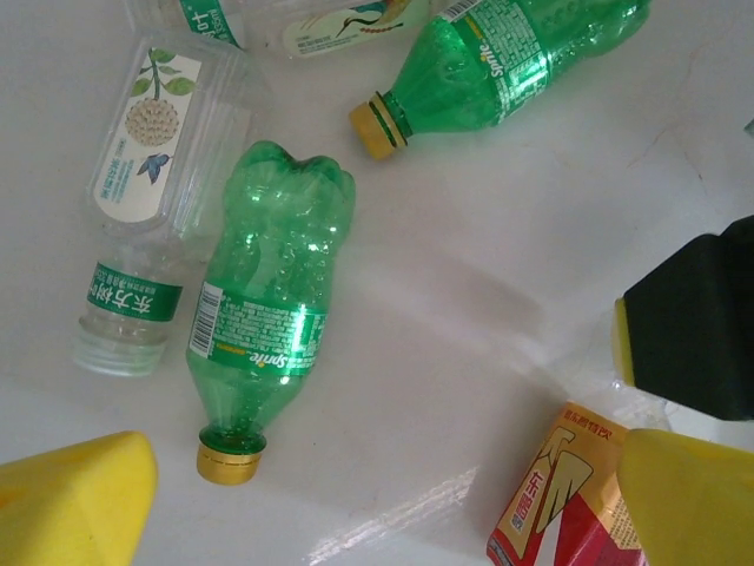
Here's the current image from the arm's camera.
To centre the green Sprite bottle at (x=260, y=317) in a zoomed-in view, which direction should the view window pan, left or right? Left
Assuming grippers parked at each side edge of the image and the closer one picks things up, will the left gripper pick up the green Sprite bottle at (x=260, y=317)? Yes
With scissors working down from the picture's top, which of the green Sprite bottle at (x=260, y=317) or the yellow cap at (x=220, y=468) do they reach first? The green Sprite bottle
